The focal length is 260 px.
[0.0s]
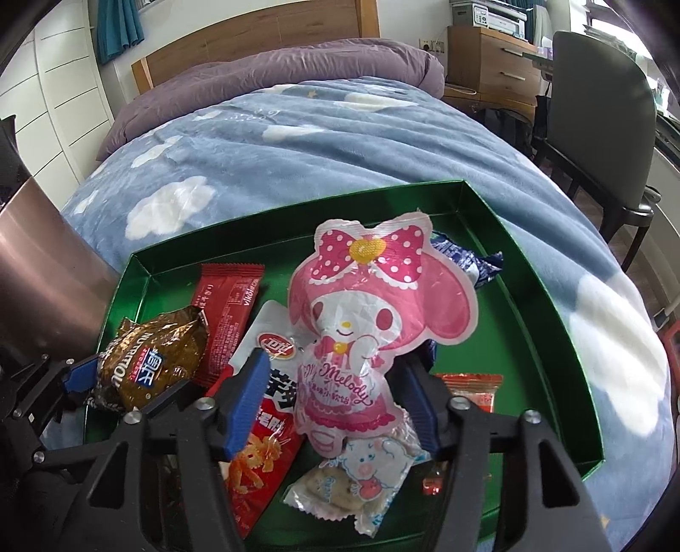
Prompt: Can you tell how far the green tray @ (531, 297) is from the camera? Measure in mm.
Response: 123 mm

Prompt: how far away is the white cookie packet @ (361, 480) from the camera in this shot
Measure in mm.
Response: 84 mm

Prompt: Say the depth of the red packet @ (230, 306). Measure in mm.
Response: 162 mm

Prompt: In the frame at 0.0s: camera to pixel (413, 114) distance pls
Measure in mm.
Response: 373 mm

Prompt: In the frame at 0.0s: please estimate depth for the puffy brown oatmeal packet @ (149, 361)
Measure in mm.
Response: 112 mm

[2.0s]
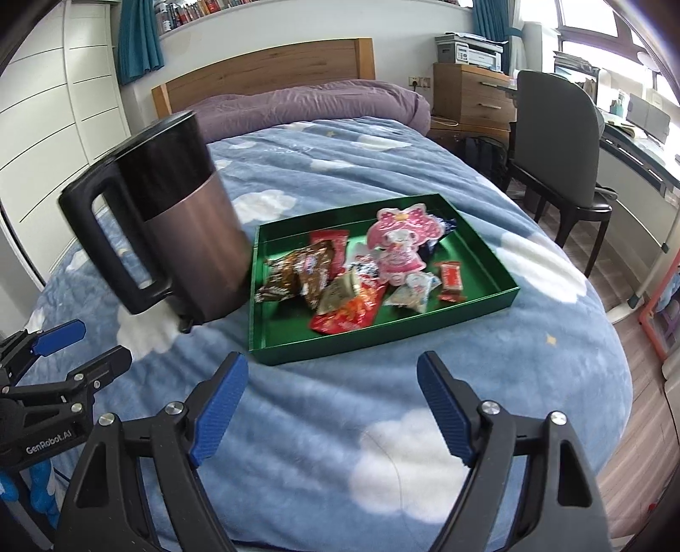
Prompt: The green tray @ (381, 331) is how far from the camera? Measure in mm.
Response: 240 mm

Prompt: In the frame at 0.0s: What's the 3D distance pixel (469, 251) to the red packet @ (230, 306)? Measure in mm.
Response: 150 mm

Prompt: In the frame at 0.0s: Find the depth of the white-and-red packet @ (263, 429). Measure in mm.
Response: 116 mm

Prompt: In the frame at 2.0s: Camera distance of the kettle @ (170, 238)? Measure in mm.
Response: 222 mm

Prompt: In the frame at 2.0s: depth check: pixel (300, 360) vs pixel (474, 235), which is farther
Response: pixel (474, 235)

